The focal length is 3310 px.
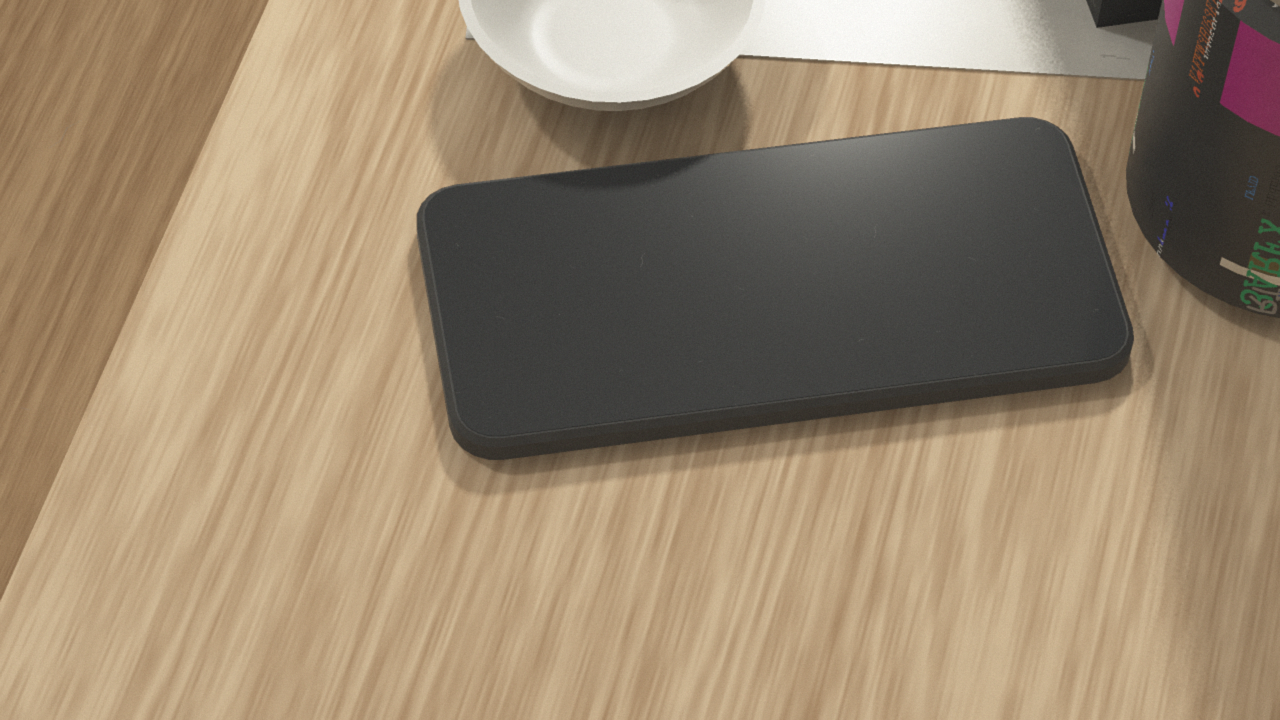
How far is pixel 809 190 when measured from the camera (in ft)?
2.584

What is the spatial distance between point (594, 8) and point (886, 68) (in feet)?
0.244

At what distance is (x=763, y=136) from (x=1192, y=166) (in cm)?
11.2

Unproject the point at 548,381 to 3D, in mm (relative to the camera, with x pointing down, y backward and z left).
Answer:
(5, -752, 21)

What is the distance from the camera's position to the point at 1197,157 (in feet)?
2.447

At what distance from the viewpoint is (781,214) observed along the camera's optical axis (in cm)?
78.3

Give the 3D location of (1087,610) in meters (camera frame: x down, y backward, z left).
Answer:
(0.055, -0.729, -0.099)

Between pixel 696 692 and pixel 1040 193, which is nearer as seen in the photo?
pixel 696 692

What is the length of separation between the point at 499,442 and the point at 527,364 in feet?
0.072

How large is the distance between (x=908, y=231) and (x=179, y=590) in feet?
0.628

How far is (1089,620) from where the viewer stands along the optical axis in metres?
0.727

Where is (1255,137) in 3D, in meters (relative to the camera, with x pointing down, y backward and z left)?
(-0.049, -0.727, -0.135)

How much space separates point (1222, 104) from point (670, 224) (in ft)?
0.441

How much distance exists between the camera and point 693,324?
2.504 feet

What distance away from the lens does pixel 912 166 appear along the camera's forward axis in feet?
2.601

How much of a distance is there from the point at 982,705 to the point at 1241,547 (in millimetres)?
74

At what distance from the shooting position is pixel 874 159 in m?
0.794

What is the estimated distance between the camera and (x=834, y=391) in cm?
75.3

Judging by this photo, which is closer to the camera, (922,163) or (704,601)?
(704,601)

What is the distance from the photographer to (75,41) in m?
1.795
